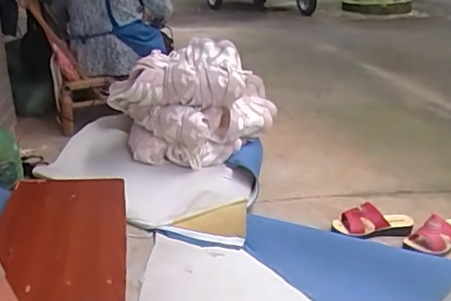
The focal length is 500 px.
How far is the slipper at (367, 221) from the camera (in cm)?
133.4
